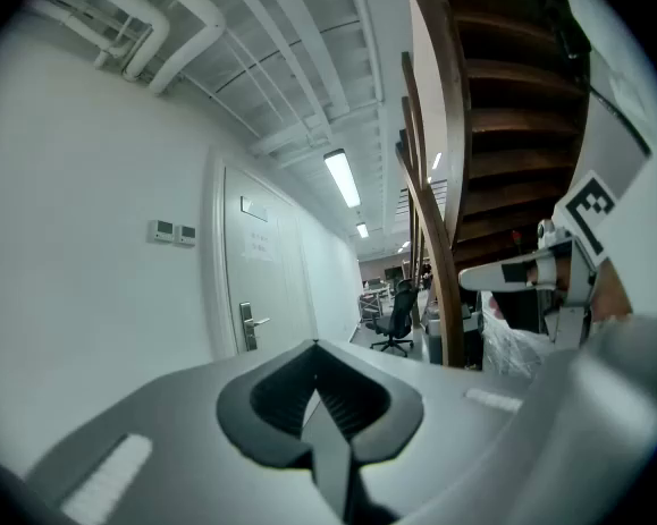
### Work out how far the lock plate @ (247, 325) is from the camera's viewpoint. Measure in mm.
832 mm

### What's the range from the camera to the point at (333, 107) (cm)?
92 cm

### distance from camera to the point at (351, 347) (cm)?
9 cm

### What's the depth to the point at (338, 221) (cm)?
374 cm

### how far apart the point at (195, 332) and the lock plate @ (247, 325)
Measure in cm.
30 cm

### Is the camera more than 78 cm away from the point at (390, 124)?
Yes

